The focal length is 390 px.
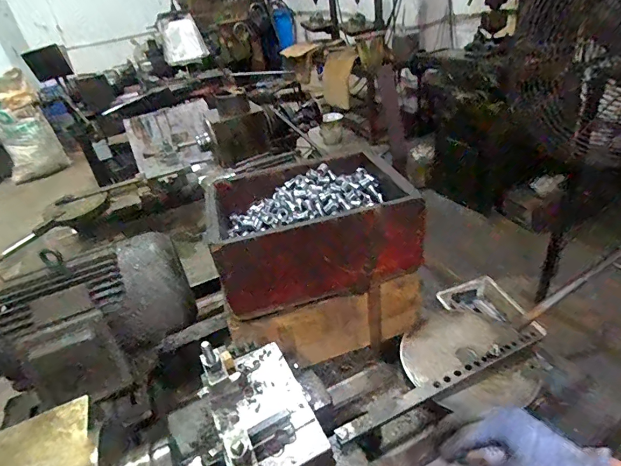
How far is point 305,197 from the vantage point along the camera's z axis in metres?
0.717

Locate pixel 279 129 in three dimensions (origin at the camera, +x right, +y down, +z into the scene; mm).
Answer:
(-108, -354, 1358)

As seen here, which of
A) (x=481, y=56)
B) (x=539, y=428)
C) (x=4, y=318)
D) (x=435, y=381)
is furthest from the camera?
(x=481, y=56)

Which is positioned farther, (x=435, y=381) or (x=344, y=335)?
(x=344, y=335)

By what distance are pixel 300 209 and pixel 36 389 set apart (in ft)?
1.596

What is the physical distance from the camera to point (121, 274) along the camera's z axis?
2.127 feet

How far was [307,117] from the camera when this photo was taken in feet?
4.681

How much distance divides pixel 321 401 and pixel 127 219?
0.949m

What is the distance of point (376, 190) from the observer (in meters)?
0.755

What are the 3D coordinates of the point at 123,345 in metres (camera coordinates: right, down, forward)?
(-0.295, 0.177, 0.622)

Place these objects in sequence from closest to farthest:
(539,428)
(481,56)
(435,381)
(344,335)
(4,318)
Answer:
(539,428)
(435,381)
(4,318)
(344,335)
(481,56)

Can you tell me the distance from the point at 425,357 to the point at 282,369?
0.215 meters

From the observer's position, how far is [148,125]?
2.672 meters

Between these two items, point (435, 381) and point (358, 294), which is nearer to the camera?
point (435, 381)

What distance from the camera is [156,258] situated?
0.683 meters

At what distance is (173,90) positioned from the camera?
2.667m

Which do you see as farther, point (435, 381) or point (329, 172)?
point (329, 172)

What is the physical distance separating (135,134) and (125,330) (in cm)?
233.3

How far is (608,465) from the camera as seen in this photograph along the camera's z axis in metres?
0.352

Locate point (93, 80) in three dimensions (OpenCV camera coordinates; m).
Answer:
(-1.352, -0.952, 2.464)

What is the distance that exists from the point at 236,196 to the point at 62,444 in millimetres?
496

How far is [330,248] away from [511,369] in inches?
12.32

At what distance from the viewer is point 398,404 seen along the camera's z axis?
515 millimetres
